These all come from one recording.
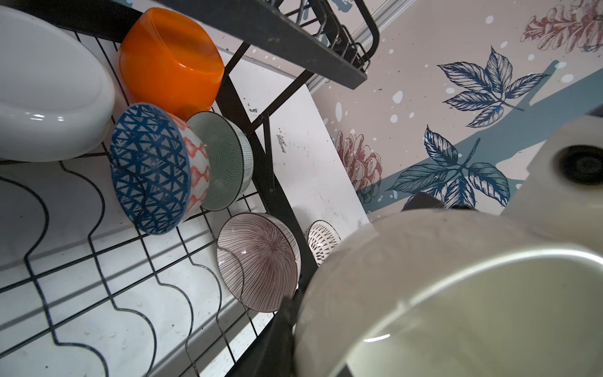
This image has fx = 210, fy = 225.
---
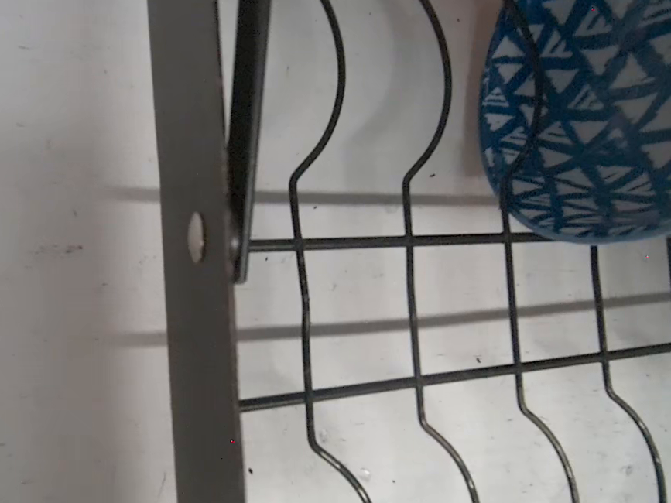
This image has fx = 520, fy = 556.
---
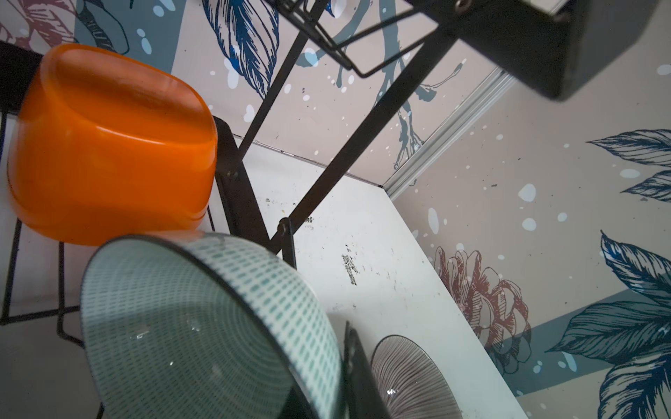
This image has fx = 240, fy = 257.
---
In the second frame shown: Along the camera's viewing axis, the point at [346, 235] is 16.2 cm out.
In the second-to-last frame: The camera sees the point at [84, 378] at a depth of 12.6 cm.
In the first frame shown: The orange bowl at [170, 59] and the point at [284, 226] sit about 21.6 cm from each other.
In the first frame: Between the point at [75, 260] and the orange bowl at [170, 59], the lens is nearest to the point at [75, 260].
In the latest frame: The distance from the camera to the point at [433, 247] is 61.8 cm.
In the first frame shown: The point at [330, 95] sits 79.4 cm from the camera.
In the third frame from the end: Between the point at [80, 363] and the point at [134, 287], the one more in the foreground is the point at [80, 363].
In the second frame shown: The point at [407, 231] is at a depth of 16.9 cm.
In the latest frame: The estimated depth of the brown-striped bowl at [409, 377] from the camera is 23.6 cm.
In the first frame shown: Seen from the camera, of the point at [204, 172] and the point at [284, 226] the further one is the point at [284, 226].
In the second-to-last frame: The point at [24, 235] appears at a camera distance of 12.6 cm.
